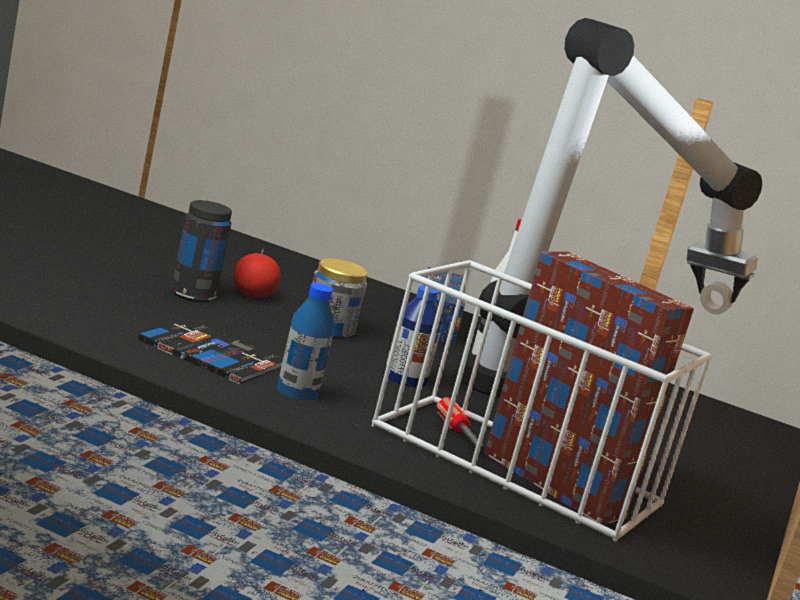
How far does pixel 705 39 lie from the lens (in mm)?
4629

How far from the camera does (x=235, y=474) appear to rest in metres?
3.596

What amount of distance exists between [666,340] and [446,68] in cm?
343.0

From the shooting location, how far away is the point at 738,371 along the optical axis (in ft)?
16.108

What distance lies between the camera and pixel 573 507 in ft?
5.226

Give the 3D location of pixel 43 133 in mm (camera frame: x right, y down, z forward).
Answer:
(-1428, -667, 5141)

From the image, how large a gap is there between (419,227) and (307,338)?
330.8 centimetres

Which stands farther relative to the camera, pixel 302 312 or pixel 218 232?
pixel 218 232

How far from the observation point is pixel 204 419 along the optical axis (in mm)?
1639

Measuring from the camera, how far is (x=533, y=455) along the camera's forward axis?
1.634 m

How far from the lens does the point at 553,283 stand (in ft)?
5.254

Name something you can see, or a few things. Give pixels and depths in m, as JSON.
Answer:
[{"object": "jar", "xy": [202, 251], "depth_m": 1.966}]

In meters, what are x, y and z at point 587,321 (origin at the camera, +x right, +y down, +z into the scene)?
(0.229, 0.026, 1.567)

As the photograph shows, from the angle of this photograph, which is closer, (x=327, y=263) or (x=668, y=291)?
(x=327, y=263)

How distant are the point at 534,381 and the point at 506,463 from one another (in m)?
0.155

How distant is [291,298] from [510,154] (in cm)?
283.7

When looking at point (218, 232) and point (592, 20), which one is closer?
point (592, 20)

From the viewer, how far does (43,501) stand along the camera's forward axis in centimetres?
319.7
